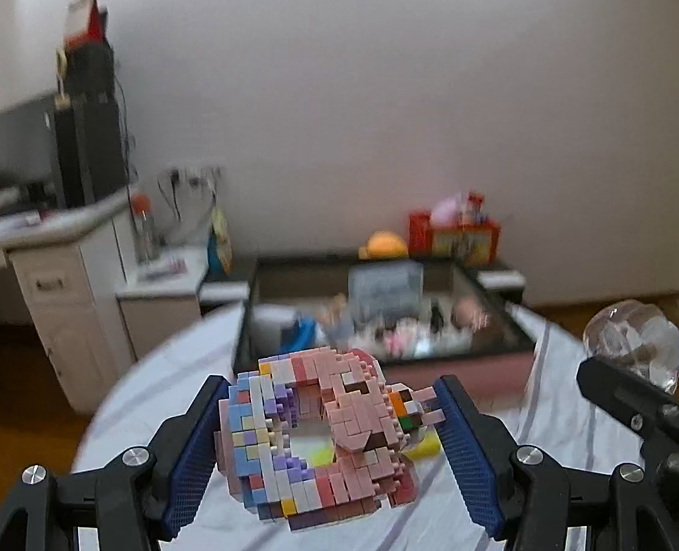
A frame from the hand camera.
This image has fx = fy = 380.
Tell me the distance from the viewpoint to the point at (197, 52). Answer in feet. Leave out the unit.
3.8
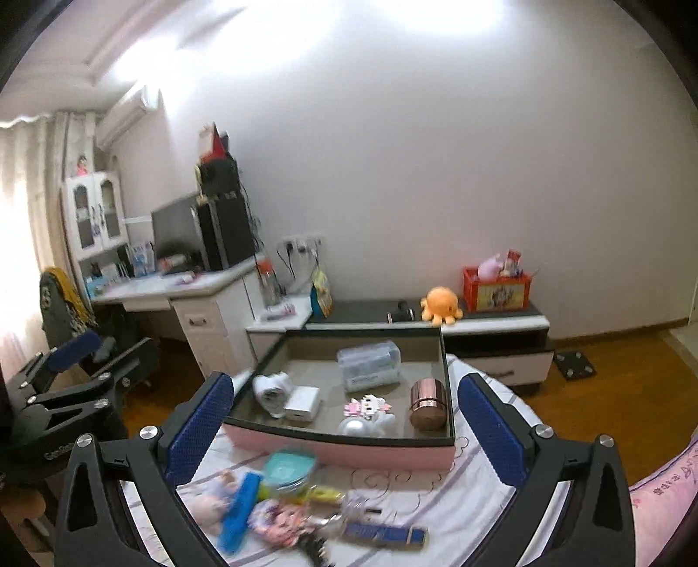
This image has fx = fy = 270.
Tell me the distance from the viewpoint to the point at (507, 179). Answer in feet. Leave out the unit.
3.6
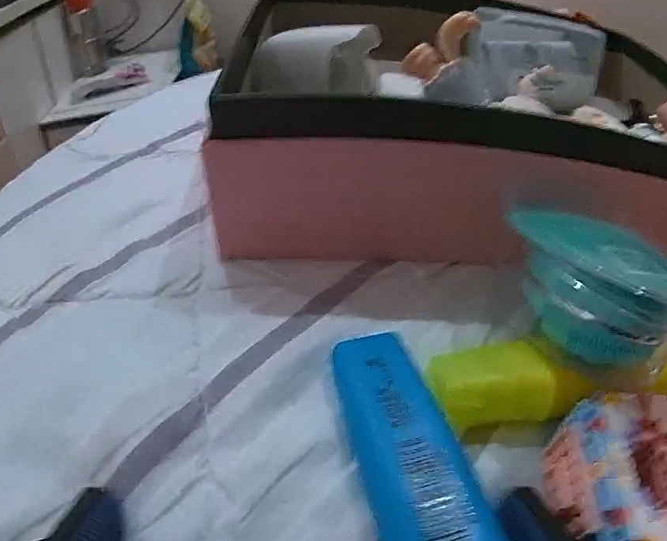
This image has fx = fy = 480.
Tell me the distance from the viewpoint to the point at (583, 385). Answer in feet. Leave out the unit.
0.4
